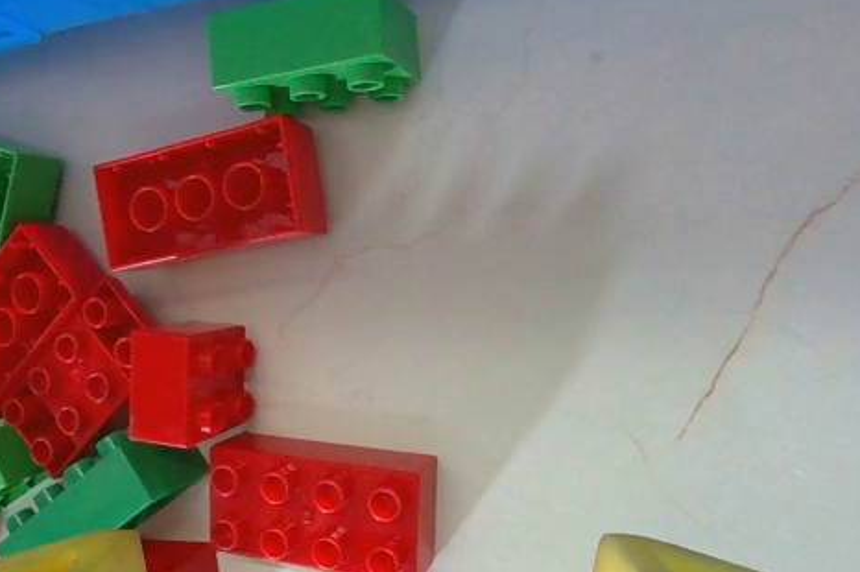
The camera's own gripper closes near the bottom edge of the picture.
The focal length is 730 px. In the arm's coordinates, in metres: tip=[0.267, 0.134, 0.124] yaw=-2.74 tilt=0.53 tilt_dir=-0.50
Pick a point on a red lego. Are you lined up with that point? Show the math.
Red lego: at (340, 510)
Spot straight below the gripper: (509, 410)
Gap right in the image ≈ -0.042 m
Gap up in the image ≈ -0.027 m
Image right, in the arm's axes = (cos(yaw), sin(yaw)) = (cos(-2.74), sin(-2.74)) = (-0.920, -0.391)
Image up, in the arm's axes = (-sin(yaw), cos(yaw)) = (0.391, -0.920)
Move = gap right × image right + gap up × image up = -0.042 × (-0.920, -0.391) + (-0.027) × (0.391, -0.920) = (0.028, 0.041) m
Target = tip + move = (0.267, 0.134) + (0.028, 0.041) = (0.295, 0.175) m
Distance to move = √(0.028² + 0.041²) = 0.050 m
Lined up (within 0.02 m)? 0.050 ≥ 0.02, so no
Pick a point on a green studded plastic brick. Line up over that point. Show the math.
Green studded plastic brick: at (323, 45)
Spot straight below the gripper: (509, 410)
Gap right in the image ≈ -0.041 m
Gap up in the image ≈ 0.092 m
Image right, in the arm's axes = (cos(yaw), sin(yaw)) = (cos(-2.74), sin(-2.74)) = (-0.920, -0.391)
Image up, in the arm's axes = (-sin(yaw), cos(yaw)) = (0.391, -0.920)
Move = gap right × image right + gap up × image up = -0.041 × (-0.920, -0.391) + 0.092 × (0.391, -0.920) = (0.074, -0.069) m
Target = tip + move = (0.267, 0.134) + (0.074, -0.069) = (0.341, 0.065) m
Distance to move = √(0.074² + (-0.069)²) = 0.101 m
Already lined up (within 0.02 m)? 0.101 ≥ 0.02, so no
